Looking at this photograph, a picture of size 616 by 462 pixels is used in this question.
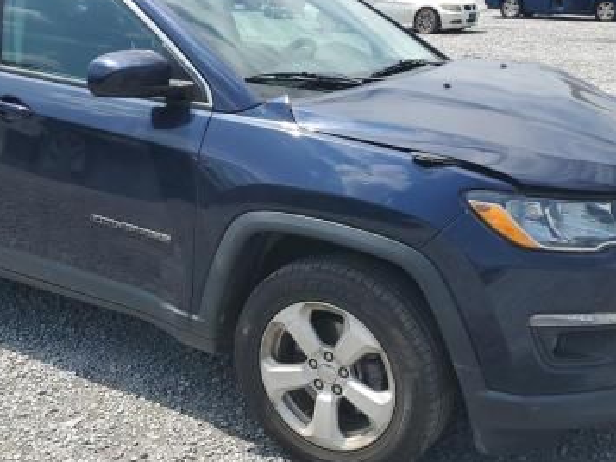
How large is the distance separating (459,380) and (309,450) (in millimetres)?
642

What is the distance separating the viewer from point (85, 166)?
11.5 feet

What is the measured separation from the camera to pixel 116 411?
366 cm

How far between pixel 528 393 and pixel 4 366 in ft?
7.92

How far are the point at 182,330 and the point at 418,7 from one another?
19615 millimetres

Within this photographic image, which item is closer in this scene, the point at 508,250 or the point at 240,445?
the point at 508,250

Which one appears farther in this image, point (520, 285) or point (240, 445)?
point (240, 445)

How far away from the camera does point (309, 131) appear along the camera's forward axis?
3.04 meters

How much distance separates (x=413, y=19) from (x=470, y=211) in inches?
790

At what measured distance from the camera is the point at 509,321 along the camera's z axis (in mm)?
2777

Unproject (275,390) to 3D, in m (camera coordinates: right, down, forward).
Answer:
(-0.12, 0.57, 3.21)

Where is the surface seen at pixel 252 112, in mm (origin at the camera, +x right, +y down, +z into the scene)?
(-198, -422, 3180)

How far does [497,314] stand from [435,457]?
2.79 ft

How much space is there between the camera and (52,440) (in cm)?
344

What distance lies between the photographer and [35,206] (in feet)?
12.1

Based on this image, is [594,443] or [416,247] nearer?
[416,247]

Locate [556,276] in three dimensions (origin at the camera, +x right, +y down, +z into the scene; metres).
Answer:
(0.75, 0.14, 2.74)

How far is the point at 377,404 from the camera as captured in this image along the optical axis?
3.01 meters

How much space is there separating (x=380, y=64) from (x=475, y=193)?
4.15 feet

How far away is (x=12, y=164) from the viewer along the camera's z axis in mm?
3719

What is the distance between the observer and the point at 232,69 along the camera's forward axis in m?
3.33
